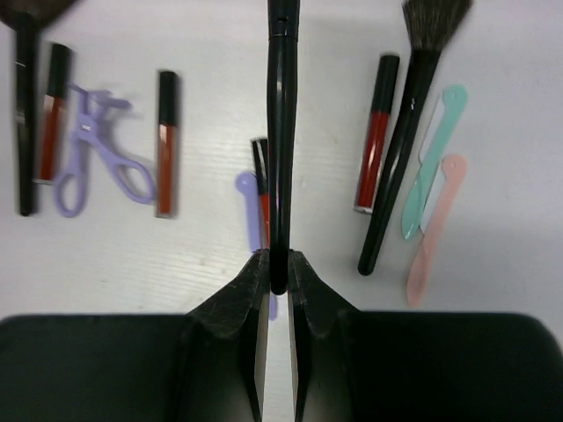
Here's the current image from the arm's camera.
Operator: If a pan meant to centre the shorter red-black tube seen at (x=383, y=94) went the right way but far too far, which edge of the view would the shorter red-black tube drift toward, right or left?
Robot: Left
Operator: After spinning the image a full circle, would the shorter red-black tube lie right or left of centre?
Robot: Right
